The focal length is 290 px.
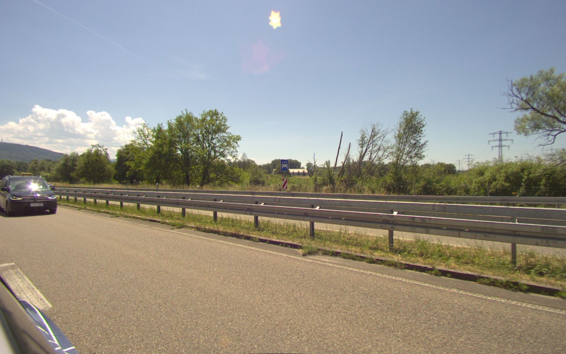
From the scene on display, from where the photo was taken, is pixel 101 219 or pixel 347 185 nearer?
pixel 101 219

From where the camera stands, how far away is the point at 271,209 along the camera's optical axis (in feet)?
25.6

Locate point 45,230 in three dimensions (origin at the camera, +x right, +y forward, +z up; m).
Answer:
(-7.32, 9.24, -1.66)

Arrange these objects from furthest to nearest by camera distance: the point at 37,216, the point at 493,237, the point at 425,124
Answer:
the point at 425,124 → the point at 37,216 → the point at 493,237

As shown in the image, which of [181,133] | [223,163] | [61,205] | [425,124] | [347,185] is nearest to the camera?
[61,205]

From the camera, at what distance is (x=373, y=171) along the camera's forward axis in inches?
1173

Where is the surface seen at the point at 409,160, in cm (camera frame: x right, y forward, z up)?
(1222, 2751, 145)

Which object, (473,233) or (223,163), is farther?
(223,163)

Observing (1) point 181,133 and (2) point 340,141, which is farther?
(1) point 181,133

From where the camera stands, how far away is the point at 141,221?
11170 millimetres

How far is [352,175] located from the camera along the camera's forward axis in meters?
28.7

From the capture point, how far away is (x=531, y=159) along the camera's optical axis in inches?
979

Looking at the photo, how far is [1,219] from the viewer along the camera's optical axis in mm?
12578

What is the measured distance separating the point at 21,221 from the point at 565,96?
110 feet

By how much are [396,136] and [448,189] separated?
6164 millimetres

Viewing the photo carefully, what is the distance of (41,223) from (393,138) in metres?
27.5

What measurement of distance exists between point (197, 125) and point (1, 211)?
35.8 meters

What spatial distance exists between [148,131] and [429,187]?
48.4 meters

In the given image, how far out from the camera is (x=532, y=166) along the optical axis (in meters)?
21.8

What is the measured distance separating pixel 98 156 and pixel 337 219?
8621 cm

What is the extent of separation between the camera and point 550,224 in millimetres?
4451

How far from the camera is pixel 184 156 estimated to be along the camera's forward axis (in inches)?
1676

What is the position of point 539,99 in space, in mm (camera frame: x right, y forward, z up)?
(19606, 22074, 5586)
